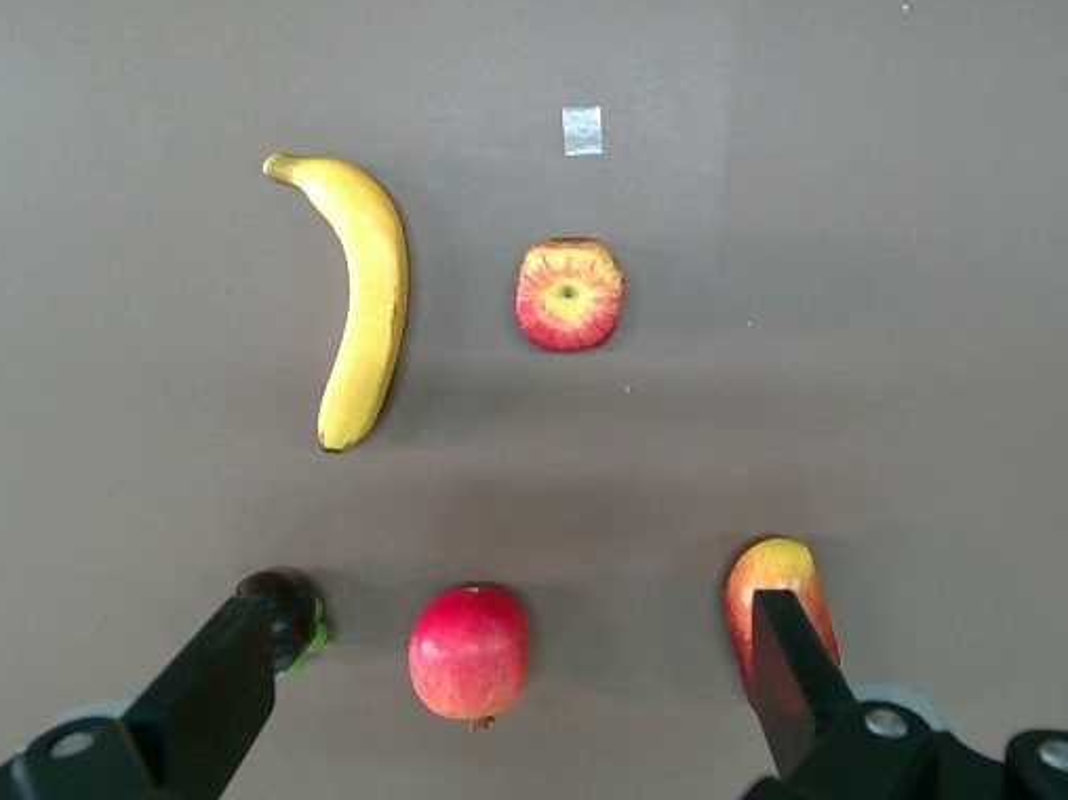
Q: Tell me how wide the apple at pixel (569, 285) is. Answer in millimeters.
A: roughly 61 millimeters
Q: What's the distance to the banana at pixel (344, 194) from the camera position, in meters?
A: I'd estimate 0.498 meters.
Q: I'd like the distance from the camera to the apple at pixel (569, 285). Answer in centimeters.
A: Maybe 46.8 centimeters.
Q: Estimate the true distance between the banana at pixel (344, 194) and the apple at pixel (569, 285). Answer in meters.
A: They're about 0.152 meters apart.
